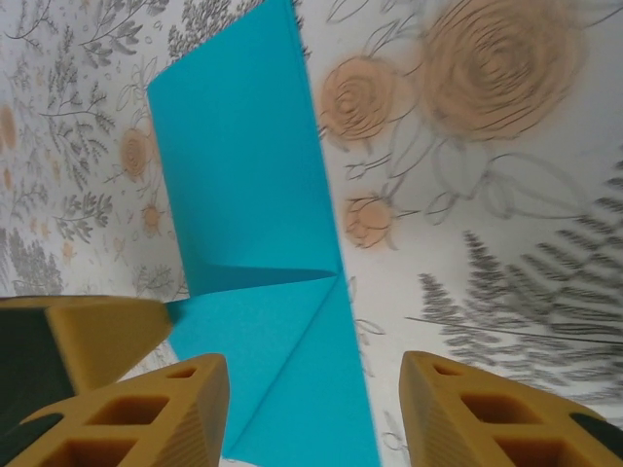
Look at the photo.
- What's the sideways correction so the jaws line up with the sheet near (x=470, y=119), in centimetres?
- 4.2 cm right
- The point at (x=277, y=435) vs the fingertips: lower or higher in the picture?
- lower
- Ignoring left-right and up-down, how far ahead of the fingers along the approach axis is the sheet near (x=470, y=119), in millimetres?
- 38 mm
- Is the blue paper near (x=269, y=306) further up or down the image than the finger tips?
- up
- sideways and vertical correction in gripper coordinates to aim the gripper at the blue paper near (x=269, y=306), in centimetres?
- 1.9 cm left; 3.0 cm down
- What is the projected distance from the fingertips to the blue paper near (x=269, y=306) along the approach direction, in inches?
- 2.6 in
